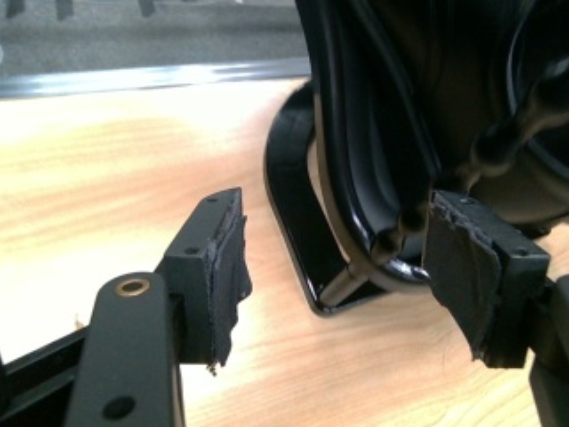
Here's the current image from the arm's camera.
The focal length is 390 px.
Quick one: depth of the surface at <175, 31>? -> 133.7 centimeters.
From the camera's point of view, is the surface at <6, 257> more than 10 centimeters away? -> Yes.
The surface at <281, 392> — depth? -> 27.0 centimeters.
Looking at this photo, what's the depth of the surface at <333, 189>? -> 21.1 centimeters.
